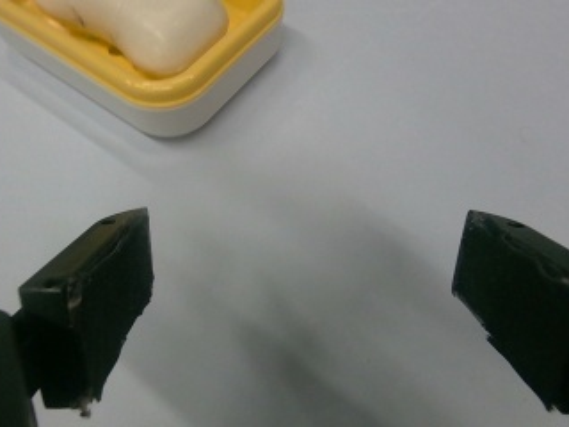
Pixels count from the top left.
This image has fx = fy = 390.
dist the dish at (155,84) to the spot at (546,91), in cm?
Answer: 20.2 cm.
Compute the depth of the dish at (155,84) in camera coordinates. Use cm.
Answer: 14.8 cm.
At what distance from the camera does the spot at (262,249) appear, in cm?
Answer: 16.0 cm.
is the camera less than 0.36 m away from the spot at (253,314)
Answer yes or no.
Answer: Yes.
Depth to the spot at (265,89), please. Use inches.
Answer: 7.8 in.
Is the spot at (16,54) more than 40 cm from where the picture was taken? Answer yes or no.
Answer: No.
